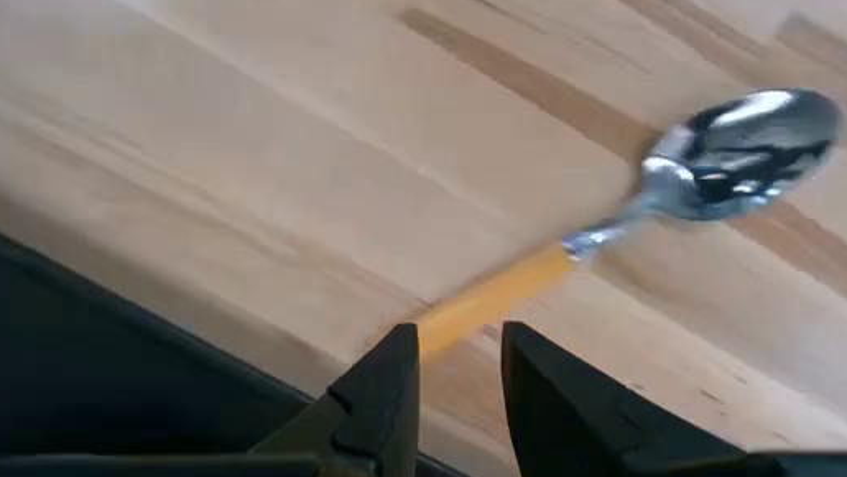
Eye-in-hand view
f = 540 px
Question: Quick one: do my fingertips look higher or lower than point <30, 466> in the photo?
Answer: higher

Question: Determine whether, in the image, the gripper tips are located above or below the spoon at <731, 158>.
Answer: below

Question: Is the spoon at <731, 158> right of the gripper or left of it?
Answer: right

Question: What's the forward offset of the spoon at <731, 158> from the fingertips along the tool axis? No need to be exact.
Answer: 0.09 metres

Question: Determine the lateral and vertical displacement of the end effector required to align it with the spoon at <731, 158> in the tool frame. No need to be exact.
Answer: right: 0.10 metres and up: 0.02 metres

